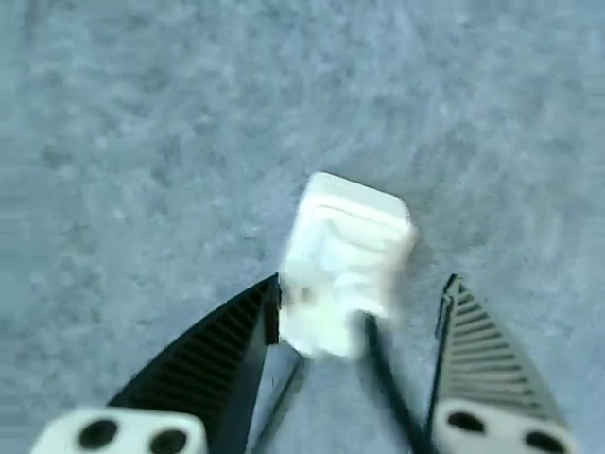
> How much distance separates the camera from the spot at pixel (209, 189)?
13.3 cm
> If you stretched a string from the spot at pixel (37, 81) straight to the spot at pixel (209, 189), how long would it be?
5.4 cm
> 9.1 cm: is the spot at pixel (138, 118) farther than that from the camera? (Y/N)
Y
> Can you tell me which is farther away, the spot at pixel (397, 227) or the spot at pixel (101, 373)?
The spot at pixel (101, 373)
> I'm trying to tell which is farther from the camera, the spot at pixel (281, 434) or the spot at pixel (37, 81).
The spot at pixel (281, 434)
> Where along the depth axis is the spot at pixel (508, 403), counting from the camera?
7.9 cm
> How distant is the spot at pixel (397, 227) from the spot at pixel (138, 118)?
8.2 cm
> If you measured straight from the spot at pixel (281, 434) to the spot at pixel (101, 373) with a ruler, what would you get?
7.7 cm
